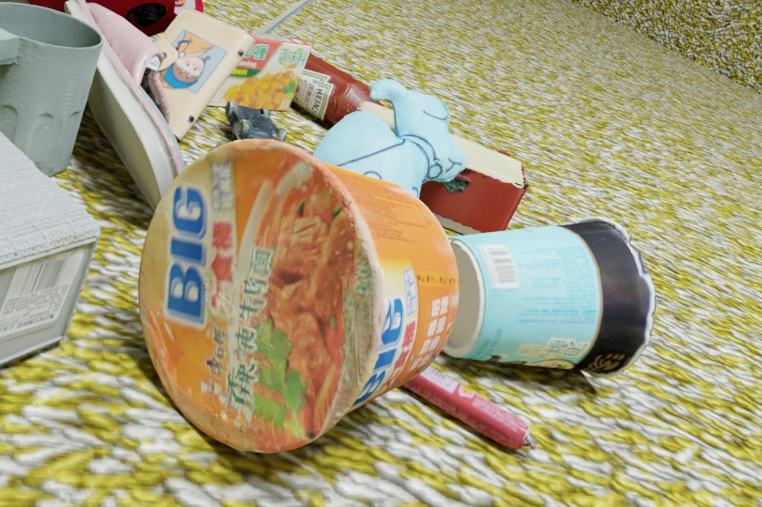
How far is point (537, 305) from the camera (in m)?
0.527
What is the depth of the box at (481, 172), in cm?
79.9
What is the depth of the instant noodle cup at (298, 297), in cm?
45.5
